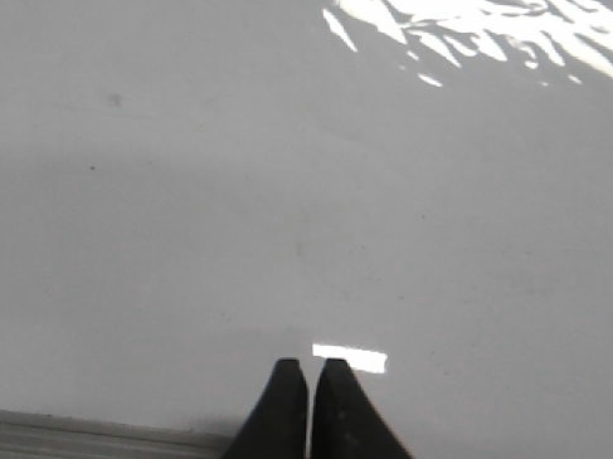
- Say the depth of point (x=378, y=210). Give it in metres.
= 0.159
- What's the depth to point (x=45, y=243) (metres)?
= 0.152
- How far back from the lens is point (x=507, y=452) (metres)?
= 0.154
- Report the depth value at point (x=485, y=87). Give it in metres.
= 0.164
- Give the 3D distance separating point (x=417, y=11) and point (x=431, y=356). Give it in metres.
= 0.090
